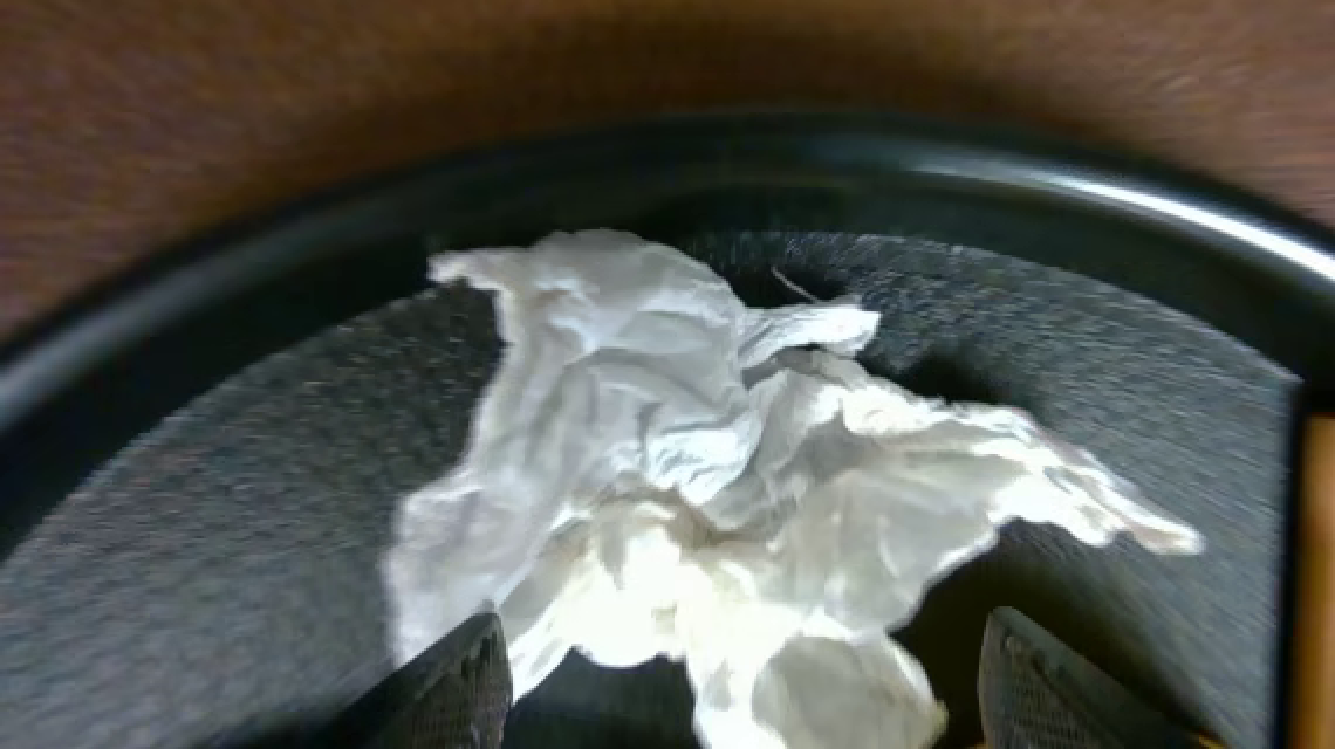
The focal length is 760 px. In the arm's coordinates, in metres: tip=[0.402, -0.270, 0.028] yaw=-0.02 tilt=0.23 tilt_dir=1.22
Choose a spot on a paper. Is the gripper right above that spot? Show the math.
Paper: at (710, 504)
Spot straight below the gripper: (739, 602)
Gap right in the image ≈ -0.004 m
Gap up in the image ≈ 0.013 m
Image right, in the arm's axes = (cos(yaw), sin(yaw)) = (cos(-0.02), sin(-0.02)) = (1.000, -0.020)
Image up, in the arm's axes = (-sin(yaw), cos(yaw)) = (0.020, 1.000)
Move = gap right * image right + gap up * image up = -0.004 * (1.000, -0.020) + 0.013 * (0.020, 1.000) = (-0.004, 0.013) m
Target = tip + move = (0.402, -0.270) + (-0.004, 0.013) = (0.398, -0.257) m
Distance to move = sqrt((-0.004)^2 + 0.013^2) = 0.014 m
Lined up (within 0.02 m)? 0.014 < 0.02, so yes
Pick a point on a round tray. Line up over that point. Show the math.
Round tray: at (237, 399)
Spot straight below the gripper: (739, 602)
Gap right in the image ≈ -0.075 m
Gap up in the image ≈ 0.026 m
Image right, in the arm's axes = (cos(yaw), sin(yaw)) = (cos(-0.02), sin(-0.02)) = (1.000, -0.020)
Image up, in the arm's axes = (-sin(yaw), cos(yaw)) = (0.020, 1.000)
Move = gap right * image right + gap up * image up = -0.075 * (1.000, -0.020) + 0.026 * (0.020, 1.000) = (-0.074, 0.028) m
Target = tip + move = (0.402, -0.270) + (-0.074, 0.028) = (0.328, -0.242) m
Distance to move = sqrt((-0.074)^2 + 0.028^2) = 0.079 m
Lined up already (within 0.02 m)? 0.079 >= 0.02, so no
